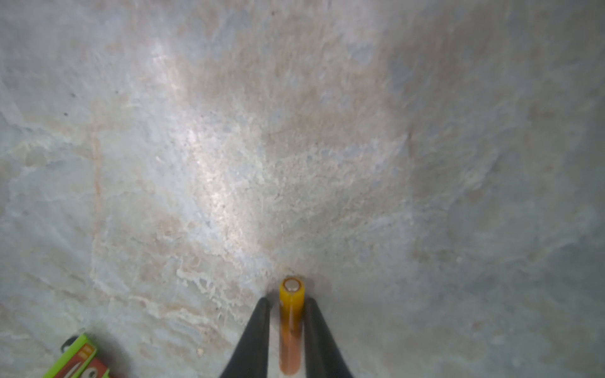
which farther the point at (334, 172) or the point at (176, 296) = point at (176, 296)
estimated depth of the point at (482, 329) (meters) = 0.09
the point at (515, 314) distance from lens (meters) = 0.09
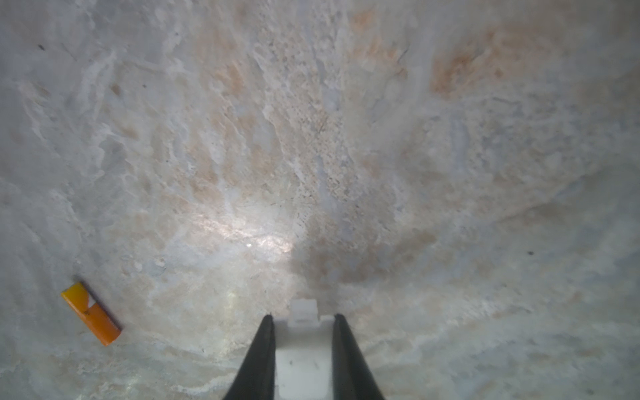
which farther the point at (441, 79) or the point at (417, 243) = point at (417, 243)
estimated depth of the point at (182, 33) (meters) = 0.09
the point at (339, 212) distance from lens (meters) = 0.10
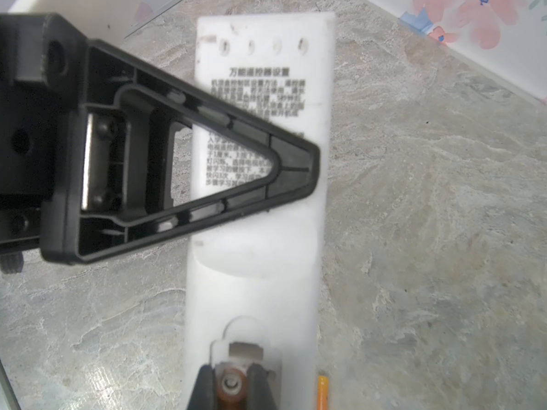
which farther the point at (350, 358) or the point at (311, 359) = point at (350, 358)
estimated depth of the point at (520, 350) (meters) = 0.35
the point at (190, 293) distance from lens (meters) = 0.11
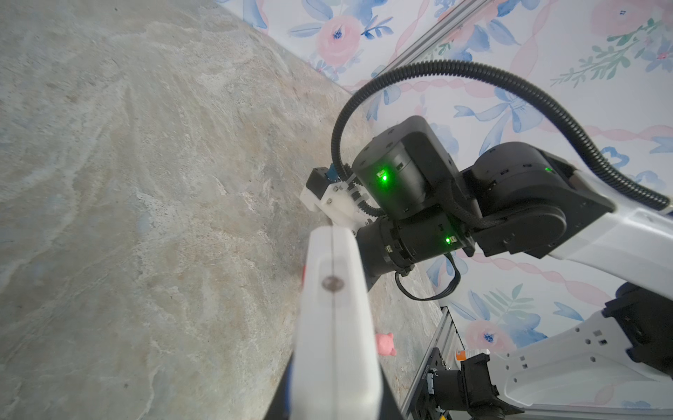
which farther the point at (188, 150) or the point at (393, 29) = point at (393, 29)
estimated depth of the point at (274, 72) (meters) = 0.47
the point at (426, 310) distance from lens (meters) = 0.62
